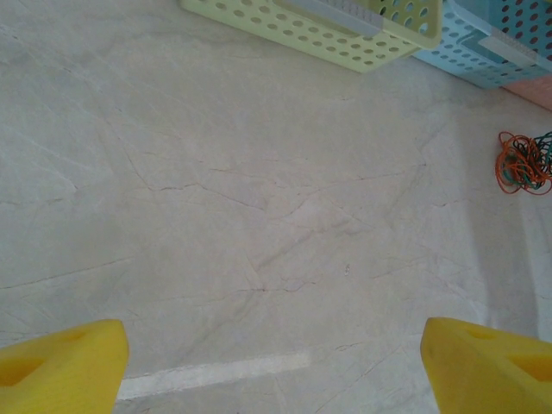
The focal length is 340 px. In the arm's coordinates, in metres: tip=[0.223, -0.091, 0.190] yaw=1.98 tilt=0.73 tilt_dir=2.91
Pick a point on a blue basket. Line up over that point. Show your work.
Blue basket: at (495, 45)
Spot straight below the gripper: (159, 279)
Offset right in the image ≈ 0.286 m
Offset up in the image ≈ 0.212 m
Image right, in the arm's axes = (cos(yaw), sin(yaw)) = (cos(1.98), sin(1.98)) = (-0.398, 0.917)
Image up, in the arm's axes = (-sin(yaw), cos(yaw)) = (-0.917, -0.398)
Move = offset right × image right + offset up × image up = 0.286 × (-0.398, 0.917) + 0.212 × (-0.917, -0.398) = (-0.308, 0.178) m
Target = tip + move = (0.223, -0.091) + (-0.308, 0.178) = (-0.085, 0.087) m
Distance to move = √((-0.308)² + 0.178²) = 0.356 m
Already lined up (within 0.02 m)? 0.356 ≥ 0.02, so no
